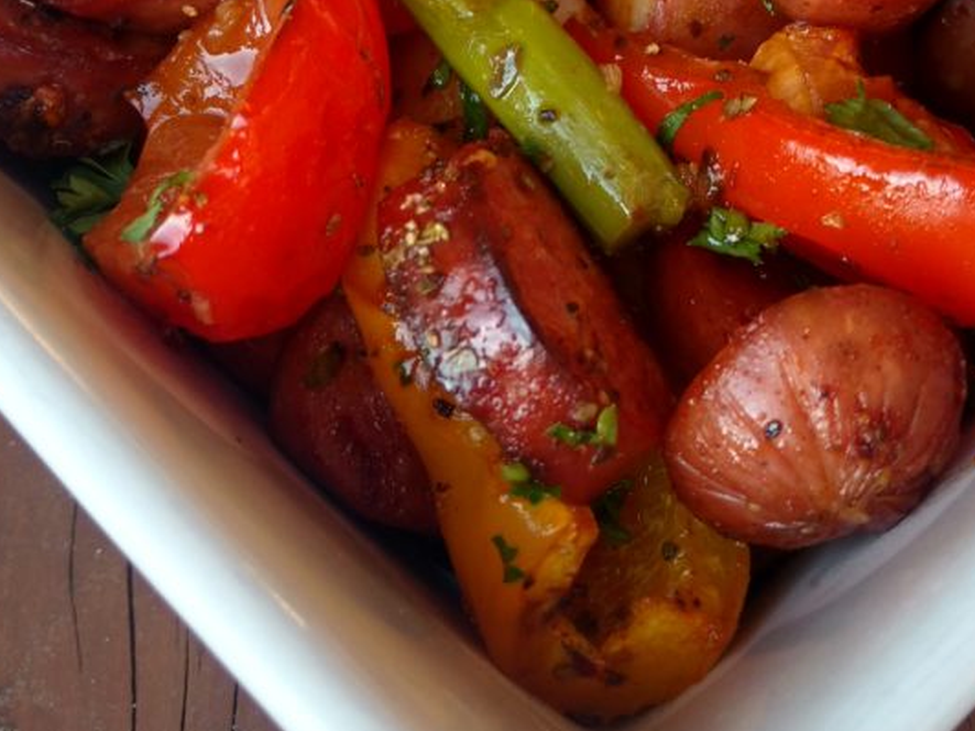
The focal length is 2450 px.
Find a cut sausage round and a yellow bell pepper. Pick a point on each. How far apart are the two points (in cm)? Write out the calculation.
Cut sausage round: at (519, 319), depth ≈ 24.1 cm
Yellow bell pepper: at (556, 552), depth ≈ 24.1 cm
Difference in the image plane ≈ 2.3 cm
Depth difference = 24.1 - 24.1 = 0.0 cm
Straight-line distance = sqrt(difference in the image plane^2 + depth difference^2) = sqrt(2.3^2 + 0.0^2) = 2.3 cm
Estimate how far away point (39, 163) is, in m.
0.279
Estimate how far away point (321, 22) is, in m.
0.253
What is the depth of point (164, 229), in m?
0.247
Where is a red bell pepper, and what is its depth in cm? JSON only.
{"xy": [915, 200], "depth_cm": 24.6}
